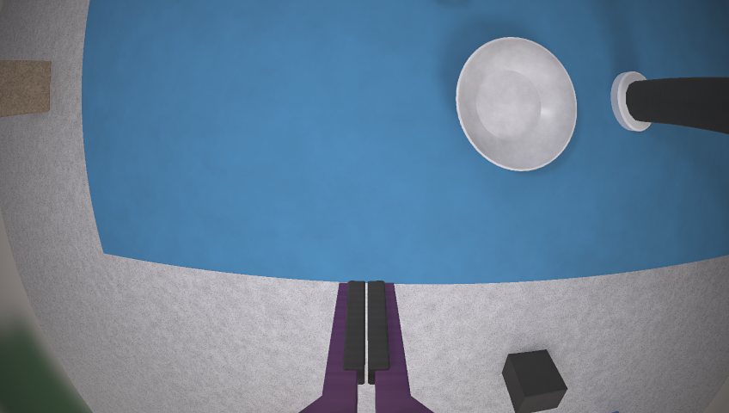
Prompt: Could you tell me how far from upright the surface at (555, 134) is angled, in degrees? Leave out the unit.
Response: 39

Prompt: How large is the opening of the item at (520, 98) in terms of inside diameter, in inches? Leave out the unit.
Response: 6

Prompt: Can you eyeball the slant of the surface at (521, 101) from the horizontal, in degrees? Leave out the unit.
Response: 0

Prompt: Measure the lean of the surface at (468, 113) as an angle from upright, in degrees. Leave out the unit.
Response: 49

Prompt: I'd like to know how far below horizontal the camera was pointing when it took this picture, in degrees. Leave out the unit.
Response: 74

